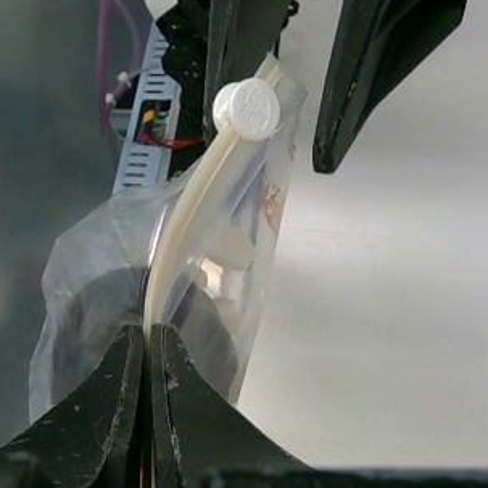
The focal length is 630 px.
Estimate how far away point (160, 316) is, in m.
0.147
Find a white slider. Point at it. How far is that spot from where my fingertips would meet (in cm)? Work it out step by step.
Where the fingertips would meet: pixel (148, 339), depth ≈ 14.9 cm
White slider: pixel (248, 107), depth ≈ 15.6 cm
Forward = object depth − fingertip depth = 15.6 − 14.9 = 0.7 cm
Right of the fingertips ≈ 2.5 cm
Down from the fingertips ≈ -5.6 cm
Distance = √(forward² + right² + down²) = √(0.7² + 2.5² + (-5.6)²) = 6.2 cm
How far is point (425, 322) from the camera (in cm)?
47.5
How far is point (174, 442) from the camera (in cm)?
8.2
